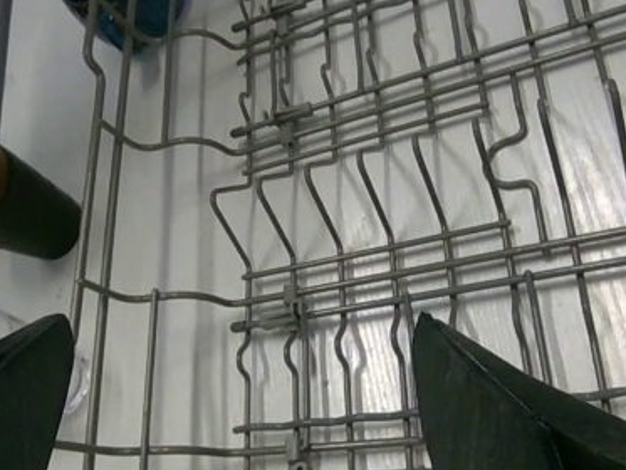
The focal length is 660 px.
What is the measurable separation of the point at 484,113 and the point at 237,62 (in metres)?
0.179

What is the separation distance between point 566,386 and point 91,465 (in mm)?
227

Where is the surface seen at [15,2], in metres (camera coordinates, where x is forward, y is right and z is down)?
(0.640, -0.296, -0.232)

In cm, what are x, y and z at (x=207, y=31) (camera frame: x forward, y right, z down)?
(48.5, -7.8, -15.0)

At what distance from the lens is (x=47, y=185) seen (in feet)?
1.471

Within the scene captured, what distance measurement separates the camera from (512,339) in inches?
12.31

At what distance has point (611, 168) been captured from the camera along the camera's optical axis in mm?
322

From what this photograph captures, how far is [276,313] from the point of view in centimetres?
37.4

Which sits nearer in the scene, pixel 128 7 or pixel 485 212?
pixel 485 212

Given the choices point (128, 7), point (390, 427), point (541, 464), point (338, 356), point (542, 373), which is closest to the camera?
point (541, 464)

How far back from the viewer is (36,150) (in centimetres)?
53.6

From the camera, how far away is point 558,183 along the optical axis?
33.0 centimetres

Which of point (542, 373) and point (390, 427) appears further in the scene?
point (390, 427)

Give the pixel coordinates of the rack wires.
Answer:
(418,187)

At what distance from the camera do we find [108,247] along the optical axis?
1.208 ft

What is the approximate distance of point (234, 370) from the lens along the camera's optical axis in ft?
1.228

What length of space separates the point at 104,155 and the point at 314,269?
0.213 meters

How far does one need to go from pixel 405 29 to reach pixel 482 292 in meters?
0.174
